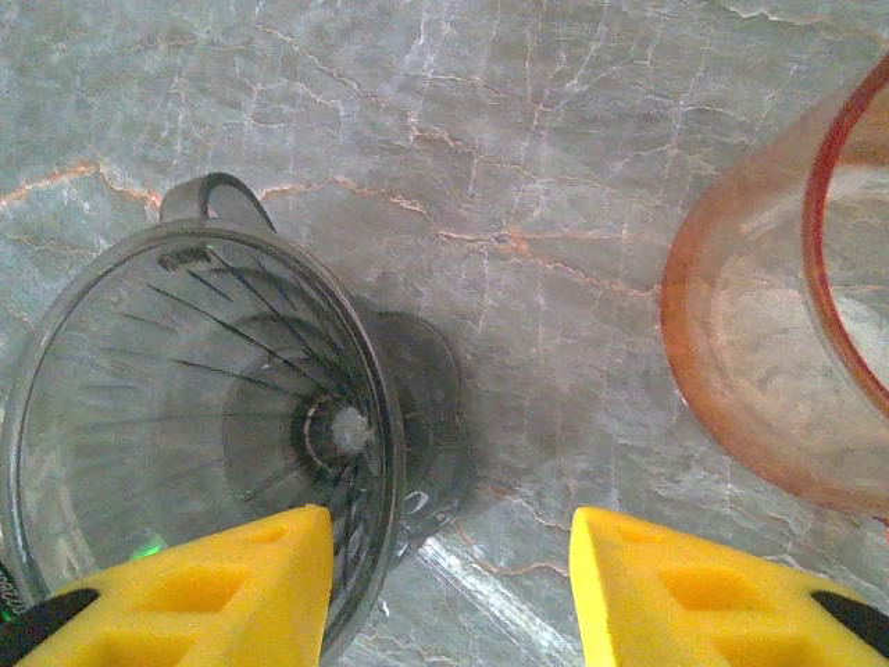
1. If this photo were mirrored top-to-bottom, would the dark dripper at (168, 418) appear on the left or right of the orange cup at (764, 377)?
left
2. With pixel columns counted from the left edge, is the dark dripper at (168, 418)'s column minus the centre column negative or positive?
negative
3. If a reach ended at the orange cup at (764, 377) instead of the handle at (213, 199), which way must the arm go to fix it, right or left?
left
